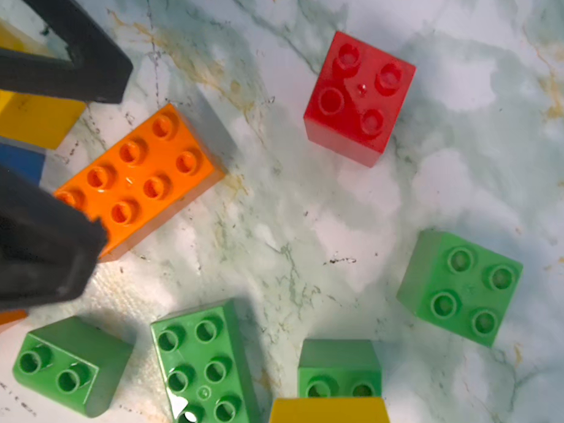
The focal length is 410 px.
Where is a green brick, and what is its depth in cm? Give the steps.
Pixel: (458, 286)
Endpoints: (441, 327), (475, 245)
Apparent span = sqrt((475 - 441)^2 + (327 - 245)^2) = 89 px
Real span: about 3.1 cm
Depth = focal length * real span / apparent span = 410 * 3.1 / 89 = 14.3 cm
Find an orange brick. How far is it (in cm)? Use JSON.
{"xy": [140, 184], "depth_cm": 16.6}
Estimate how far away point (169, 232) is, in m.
0.188
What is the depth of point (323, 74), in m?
0.148
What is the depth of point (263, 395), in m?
0.191
